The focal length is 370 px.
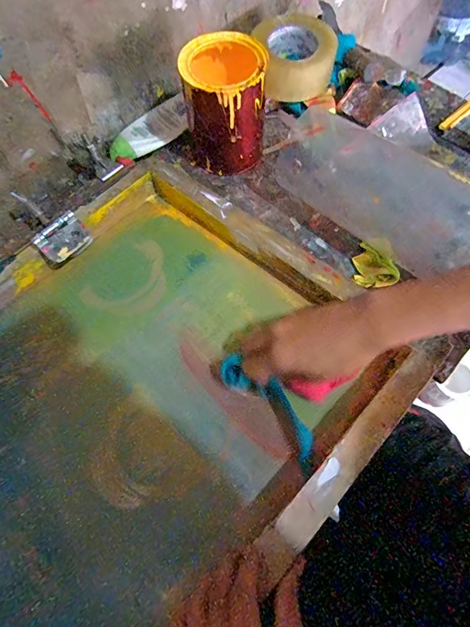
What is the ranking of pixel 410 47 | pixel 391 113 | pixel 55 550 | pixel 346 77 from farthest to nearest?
pixel 410 47 > pixel 346 77 > pixel 391 113 > pixel 55 550

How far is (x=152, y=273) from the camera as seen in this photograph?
47.3 centimetres

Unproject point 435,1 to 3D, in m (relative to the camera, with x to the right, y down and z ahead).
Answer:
(0.498, -0.774, 0.915)

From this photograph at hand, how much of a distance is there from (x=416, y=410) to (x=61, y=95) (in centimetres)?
63.7

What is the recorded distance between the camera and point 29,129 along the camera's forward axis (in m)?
0.49

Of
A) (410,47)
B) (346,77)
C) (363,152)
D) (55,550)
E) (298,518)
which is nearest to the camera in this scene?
(298,518)

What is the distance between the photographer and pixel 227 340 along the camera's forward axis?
1.390 ft

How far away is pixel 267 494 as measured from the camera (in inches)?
13.91

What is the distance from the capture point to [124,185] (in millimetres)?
503

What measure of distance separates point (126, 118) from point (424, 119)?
454 mm

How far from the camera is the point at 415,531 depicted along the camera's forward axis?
1.451 feet

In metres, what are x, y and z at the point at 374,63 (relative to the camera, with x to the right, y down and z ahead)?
(0.217, -0.388, 0.573)

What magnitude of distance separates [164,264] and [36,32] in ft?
0.97

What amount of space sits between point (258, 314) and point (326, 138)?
0.25m

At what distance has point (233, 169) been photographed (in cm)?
54.6

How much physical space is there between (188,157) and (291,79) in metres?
0.19

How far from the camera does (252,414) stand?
387mm

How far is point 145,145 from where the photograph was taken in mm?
555

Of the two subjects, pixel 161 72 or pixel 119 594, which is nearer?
pixel 119 594

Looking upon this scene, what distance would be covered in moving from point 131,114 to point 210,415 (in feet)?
1.58

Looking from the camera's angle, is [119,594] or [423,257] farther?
[423,257]

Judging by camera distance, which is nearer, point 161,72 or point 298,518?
point 298,518

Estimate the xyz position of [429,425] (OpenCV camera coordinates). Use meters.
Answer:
(0.258, 0.148, 0.488)
